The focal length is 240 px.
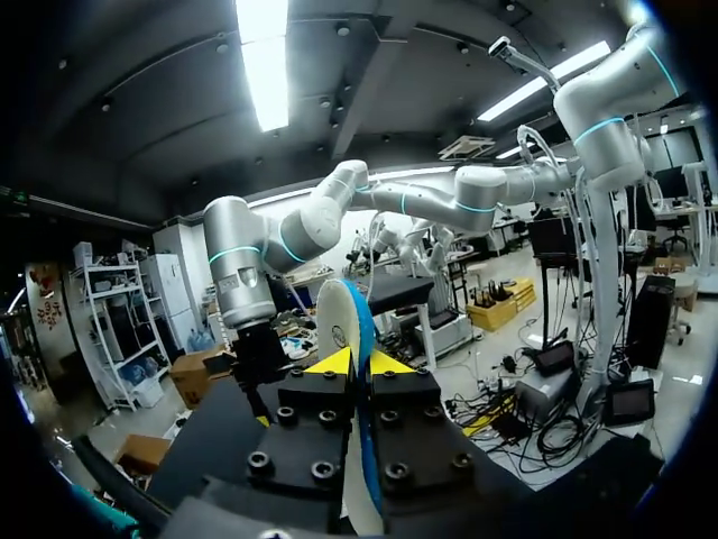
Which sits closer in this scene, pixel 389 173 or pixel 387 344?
pixel 387 344

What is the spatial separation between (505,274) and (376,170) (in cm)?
338.2

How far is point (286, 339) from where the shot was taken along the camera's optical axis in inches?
60.66

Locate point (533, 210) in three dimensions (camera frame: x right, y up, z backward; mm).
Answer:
(4733, 1452, -5151)

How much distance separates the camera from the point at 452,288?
2.251m

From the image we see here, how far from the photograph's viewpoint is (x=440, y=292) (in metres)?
2.064

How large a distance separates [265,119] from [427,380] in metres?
2.363

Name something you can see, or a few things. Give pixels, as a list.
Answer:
- insole (357, 336)

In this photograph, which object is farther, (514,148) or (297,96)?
(514,148)

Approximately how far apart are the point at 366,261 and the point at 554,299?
7.457ft

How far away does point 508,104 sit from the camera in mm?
2254

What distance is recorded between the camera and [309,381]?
0.080m

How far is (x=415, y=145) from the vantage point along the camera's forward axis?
16.184 feet

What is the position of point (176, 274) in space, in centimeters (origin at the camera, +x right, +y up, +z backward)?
(-354.3, -21.5, -354.7)

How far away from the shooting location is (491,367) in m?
1.474

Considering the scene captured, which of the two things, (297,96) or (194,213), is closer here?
(297,96)

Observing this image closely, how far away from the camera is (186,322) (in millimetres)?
3465

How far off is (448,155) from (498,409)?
5148 mm
